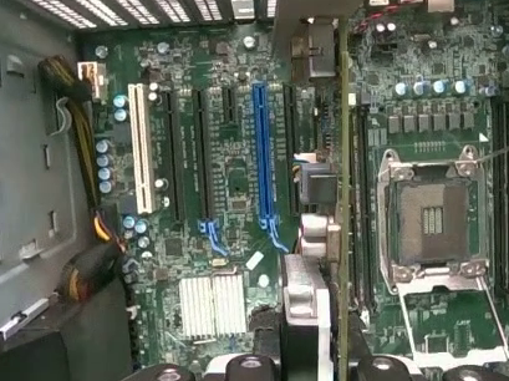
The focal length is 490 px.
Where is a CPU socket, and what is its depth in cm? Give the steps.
Position in the image: (426, 250)
Opposite edges: (427, 162), (434, 285)
Apparent size = sqrt((434 - 427)**2 + (285 - 162)**2) = 123 px
Actual size ~ 8.6 cm
Distance = focal length * actual size / apparent size = 490 * 8.6 / 123 = 34.3 cm
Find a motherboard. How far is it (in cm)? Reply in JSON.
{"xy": [217, 142], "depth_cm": 33.8}
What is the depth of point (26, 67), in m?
0.261
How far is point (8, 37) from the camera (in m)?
0.243
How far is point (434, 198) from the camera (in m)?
0.343
